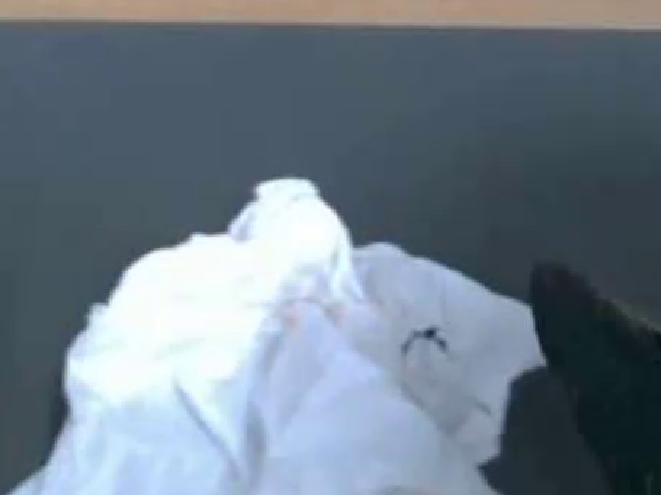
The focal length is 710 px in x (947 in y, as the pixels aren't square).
(1) Give the depth of point 230,256 relative to the camera.
[1] 67.6 centimetres [2] 15.8 centimetres [3] 32.7 centimetres [4] 7.6 centimetres
Solution: 2
(2) Which sits further from the lens, point 448,119 or point 132,456?
[1] point 448,119 [2] point 132,456
Solution: 1
(3) Estimate depth: point 648,106.
[1] 11.9 centimetres [2] 17.3 centimetres [3] 36.9 centimetres [4] 25.3 centimetres
Solution: 4
(4) Quick check: how far is point 132,456 from point 387,44?
[1] 21.7 centimetres [2] 15.1 centimetres
Solution: 2
(5) Depth to point 183,457, please.
[1] 22.7 centimetres [2] 13.8 centimetres
Solution: 2
(6) Estimate, in the real 3D scene, the distance from point 648,106 to point 230,256.
[1] 16.0 centimetres [2] 58.9 centimetres [3] 8.3 centimetres [4] 30.7 centimetres
Solution: 1
(7) I need the actual distance from point 183,457 to point 564,453, not the on-screen one.
[1] 17.9 centimetres [2] 4.7 centimetres [3] 9.2 centimetres
Solution: 3
(8) What is the distance between the camera and point 387,44?
[1] 46.3 centimetres [2] 24.8 centimetres
Solution: 2
